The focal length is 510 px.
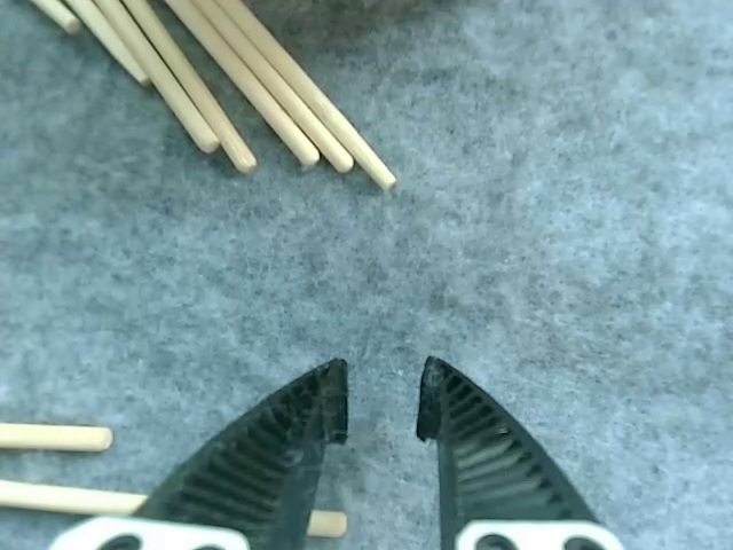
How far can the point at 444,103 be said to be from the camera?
0.15m

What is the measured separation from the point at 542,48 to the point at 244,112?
9.0 centimetres

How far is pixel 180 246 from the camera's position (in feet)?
0.46

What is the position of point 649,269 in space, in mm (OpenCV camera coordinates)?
(74, -2, 143)

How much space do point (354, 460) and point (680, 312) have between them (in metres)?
0.10

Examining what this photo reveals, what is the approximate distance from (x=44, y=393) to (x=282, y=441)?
0.08m

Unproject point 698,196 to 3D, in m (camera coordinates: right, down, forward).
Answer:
(0.090, -0.023, 0.147)

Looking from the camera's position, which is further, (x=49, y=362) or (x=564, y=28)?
(x=564, y=28)

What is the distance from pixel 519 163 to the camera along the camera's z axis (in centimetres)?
14.8

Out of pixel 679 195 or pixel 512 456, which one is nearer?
pixel 512 456

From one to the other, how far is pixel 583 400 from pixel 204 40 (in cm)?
14.4

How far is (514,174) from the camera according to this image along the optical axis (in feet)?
0.48

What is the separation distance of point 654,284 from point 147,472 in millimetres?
143

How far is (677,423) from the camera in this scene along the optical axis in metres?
0.14

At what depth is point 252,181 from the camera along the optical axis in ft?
0.47

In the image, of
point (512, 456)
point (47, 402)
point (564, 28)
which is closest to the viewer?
point (512, 456)

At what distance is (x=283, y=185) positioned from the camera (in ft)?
0.47

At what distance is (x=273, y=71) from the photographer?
0.473ft

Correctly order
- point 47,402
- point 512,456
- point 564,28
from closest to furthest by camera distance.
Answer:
point 512,456 < point 47,402 < point 564,28

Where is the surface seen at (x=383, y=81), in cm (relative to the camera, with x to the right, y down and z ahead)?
(0.1, -5.6, 15.0)

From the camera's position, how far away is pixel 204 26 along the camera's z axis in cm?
14.5

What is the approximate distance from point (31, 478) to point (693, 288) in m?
0.18

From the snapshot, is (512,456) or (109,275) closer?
(512,456)
